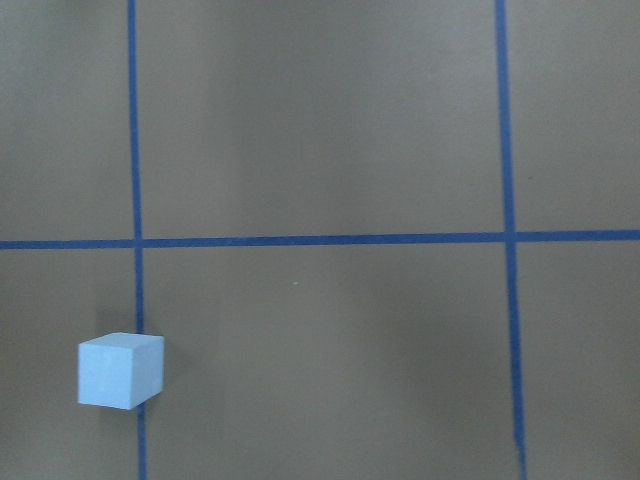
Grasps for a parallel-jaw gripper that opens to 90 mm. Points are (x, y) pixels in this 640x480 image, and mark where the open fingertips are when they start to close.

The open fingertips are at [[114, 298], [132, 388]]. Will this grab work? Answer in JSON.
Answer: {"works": false, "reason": "finger_hits_object"}

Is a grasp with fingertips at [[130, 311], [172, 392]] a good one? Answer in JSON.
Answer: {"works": false, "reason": "slips"}

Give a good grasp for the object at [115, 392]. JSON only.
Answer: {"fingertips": [[124, 320], [140, 415]]}

